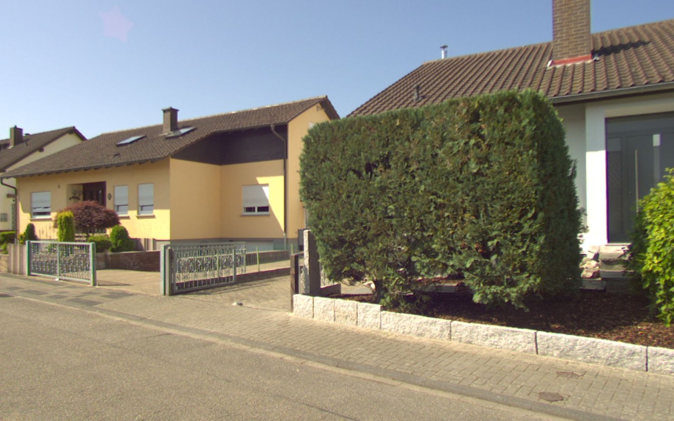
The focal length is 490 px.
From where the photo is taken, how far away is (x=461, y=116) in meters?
6.21

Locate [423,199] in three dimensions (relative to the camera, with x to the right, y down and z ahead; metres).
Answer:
(1.10, -0.14, 6.38)

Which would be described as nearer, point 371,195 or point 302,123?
point 371,195

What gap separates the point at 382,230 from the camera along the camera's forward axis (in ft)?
22.4

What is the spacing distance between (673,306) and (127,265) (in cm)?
1599

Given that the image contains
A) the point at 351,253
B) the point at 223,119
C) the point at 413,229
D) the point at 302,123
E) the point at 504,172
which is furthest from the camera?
the point at 223,119

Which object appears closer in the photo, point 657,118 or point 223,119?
point 657,118

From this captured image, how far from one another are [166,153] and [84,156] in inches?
282

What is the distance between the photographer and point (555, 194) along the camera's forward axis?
591 cm

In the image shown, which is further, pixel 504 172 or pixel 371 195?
pixel 371 195

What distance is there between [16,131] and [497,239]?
41808 mm

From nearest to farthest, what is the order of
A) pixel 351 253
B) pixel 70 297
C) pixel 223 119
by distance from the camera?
1. pixel 351 253
2. pixel 70 297
3. pixel 223 119

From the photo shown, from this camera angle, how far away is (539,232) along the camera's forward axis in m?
5.80

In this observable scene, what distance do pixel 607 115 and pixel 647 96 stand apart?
675 mm

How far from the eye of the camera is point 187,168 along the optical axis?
19920 mm

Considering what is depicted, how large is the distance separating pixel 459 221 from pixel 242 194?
52.7ft

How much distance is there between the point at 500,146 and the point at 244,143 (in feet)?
53.1

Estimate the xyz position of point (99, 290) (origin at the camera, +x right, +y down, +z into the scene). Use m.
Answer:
(-5.64, 1.85, 11.03)

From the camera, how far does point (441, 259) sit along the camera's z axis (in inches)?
250

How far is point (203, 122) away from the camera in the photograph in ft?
79.5

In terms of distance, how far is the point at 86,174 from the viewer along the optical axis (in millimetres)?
21336

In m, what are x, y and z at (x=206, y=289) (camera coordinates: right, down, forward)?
(-2.96, 1.74, 10.76)

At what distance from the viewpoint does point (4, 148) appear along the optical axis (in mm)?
36924
